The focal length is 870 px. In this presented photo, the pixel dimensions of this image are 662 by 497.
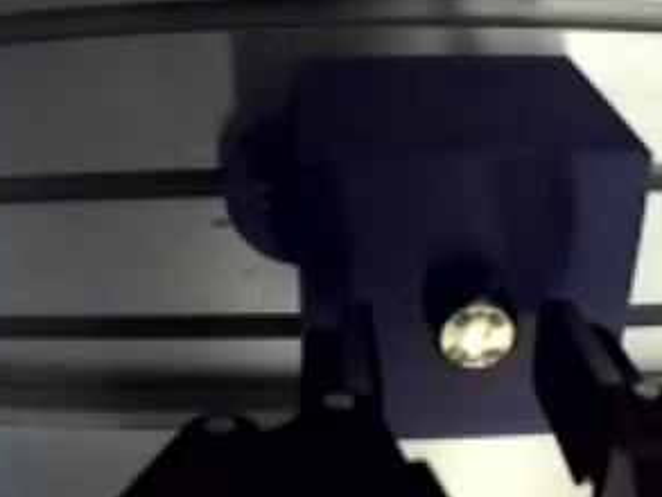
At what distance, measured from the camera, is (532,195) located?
17.3 cm

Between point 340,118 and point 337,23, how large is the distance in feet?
0.171

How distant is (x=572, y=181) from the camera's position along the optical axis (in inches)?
6.78

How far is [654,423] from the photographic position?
0.414 ft

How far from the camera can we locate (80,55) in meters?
0.229

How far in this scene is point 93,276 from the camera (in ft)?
0.866

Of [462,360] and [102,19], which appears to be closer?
[462,360]

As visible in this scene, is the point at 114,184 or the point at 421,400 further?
the point at 114,184

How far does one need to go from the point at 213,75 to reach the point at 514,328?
109 mm

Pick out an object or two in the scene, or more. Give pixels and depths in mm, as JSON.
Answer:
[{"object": "dark blue block", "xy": [471, 157], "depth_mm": 170}, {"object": "bolt", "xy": [475, 333], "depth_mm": 179}]

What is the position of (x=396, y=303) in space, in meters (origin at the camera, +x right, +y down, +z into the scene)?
(0.014, 0.012, 0.183)

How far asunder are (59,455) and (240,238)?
10.4 cm

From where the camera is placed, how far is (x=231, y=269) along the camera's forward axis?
0.263m

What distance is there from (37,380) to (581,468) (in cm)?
20.0

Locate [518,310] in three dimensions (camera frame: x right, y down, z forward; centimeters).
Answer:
(4.1, 1.3, 18.5)

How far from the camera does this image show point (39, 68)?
0.756ft

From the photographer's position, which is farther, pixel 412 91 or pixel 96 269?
pixel 96 269

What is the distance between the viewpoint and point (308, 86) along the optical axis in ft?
0.678
